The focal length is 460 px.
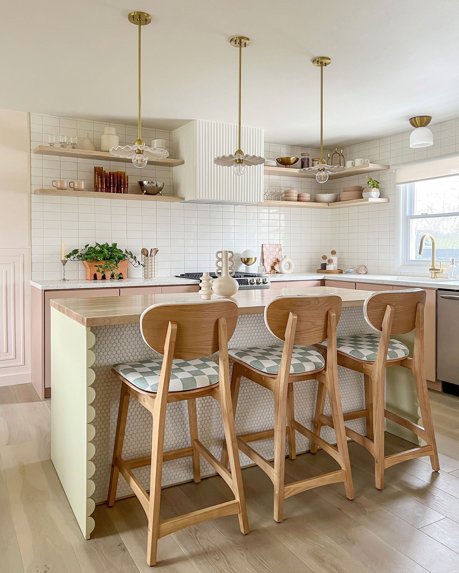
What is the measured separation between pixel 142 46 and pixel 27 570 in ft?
8.90

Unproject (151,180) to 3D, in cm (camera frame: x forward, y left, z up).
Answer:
(460, 78, 106)

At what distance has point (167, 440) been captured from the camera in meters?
2.24

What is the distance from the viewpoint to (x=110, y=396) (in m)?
2.10

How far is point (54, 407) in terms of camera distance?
2.41 meters

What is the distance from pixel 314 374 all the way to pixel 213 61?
2.12 metres

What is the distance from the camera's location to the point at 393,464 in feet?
7.47

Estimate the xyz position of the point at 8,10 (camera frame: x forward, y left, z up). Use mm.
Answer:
(2359, 1130, 1415)

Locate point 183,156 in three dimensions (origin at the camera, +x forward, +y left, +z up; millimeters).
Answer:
(4480, 448, 1265)

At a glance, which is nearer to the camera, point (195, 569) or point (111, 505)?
point (195, 569)

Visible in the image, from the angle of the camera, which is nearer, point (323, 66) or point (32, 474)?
point (32, 474)

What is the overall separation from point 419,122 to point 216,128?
6.12ft

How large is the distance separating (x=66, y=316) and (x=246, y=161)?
1.37 m

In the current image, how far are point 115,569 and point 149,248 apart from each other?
3.30m

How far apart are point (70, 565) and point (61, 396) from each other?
2.55ft

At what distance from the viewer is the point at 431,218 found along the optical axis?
15.1 ft

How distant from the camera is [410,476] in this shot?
2344 millimetres

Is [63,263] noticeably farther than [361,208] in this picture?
No

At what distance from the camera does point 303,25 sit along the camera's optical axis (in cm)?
254

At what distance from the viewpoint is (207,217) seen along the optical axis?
193 inches

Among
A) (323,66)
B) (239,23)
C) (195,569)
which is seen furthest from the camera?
(323,66)

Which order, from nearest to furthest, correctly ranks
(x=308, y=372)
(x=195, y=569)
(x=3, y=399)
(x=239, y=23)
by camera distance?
(x=195, y=569) → (x=308, y=372) → (x=239, y=23) → (x=3, y=399)

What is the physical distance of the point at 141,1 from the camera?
7.49 ft
